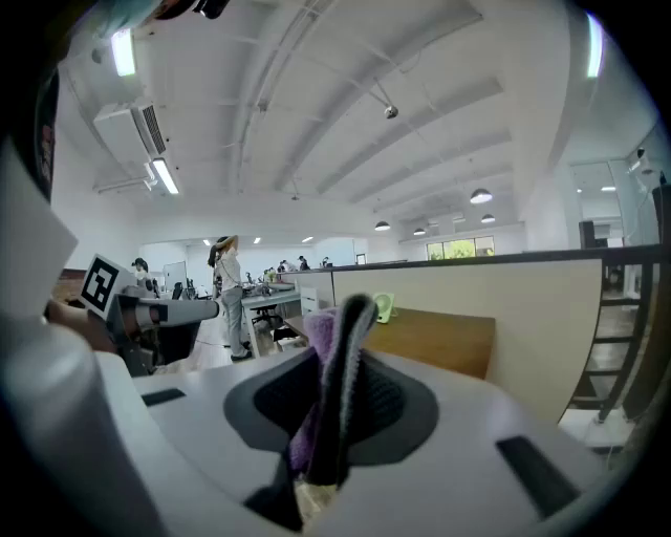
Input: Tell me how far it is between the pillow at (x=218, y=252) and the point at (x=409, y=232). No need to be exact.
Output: no pillow in this image
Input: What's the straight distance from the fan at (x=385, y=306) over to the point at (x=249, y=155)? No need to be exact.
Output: approx. 3.8 metres
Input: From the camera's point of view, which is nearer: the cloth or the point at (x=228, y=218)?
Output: the cloth
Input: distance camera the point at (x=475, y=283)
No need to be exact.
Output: approx. 0.6 metres
